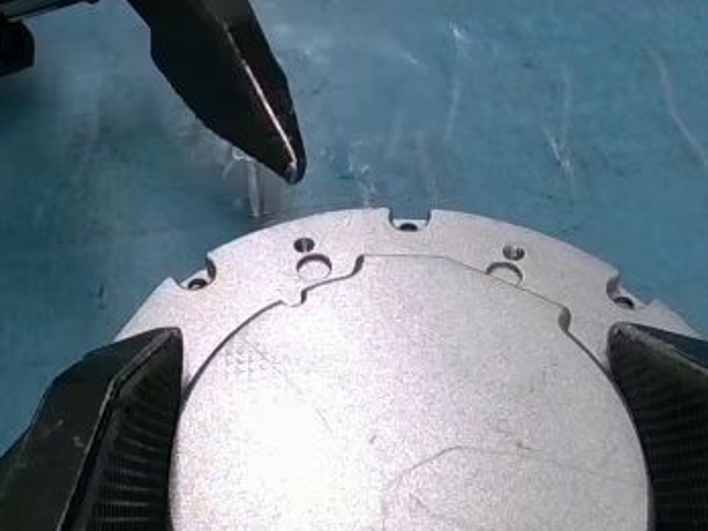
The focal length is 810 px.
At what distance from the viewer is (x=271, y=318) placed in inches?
3.94

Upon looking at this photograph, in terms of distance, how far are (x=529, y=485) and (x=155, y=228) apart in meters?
0.11

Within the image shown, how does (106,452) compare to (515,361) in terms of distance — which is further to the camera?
(515,361)

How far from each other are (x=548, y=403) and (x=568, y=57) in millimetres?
148

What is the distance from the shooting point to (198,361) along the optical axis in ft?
0.33

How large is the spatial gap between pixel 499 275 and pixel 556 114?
100 mm

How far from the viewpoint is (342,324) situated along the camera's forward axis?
9.9 centimetres

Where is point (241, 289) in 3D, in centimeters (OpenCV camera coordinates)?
(-1.5, 0.3, 10.9)

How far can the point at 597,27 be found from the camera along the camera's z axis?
226 mm

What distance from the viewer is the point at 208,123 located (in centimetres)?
16.8

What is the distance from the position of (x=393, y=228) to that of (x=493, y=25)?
12.8 centimetres

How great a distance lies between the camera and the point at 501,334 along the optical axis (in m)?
0.10

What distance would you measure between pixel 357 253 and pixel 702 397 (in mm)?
49

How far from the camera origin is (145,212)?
0.581 ft

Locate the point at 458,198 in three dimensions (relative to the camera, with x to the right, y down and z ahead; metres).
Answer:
(0.023, -0.015, 0.183)

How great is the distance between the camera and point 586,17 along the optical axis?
22.9cm

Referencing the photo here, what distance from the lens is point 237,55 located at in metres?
0.15

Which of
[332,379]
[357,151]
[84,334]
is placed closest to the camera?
[332,379]

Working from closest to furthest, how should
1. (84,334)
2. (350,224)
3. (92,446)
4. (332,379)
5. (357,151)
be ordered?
(92,446) → (332,379) → (350,224) → (84,334) → (357,151)

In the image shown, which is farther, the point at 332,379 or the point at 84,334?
the point at 84,334

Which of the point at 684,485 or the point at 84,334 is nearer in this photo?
the point at 684,485

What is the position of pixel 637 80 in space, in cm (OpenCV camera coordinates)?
(7.3, -4.7, 21.2)

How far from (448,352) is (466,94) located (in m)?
0.12
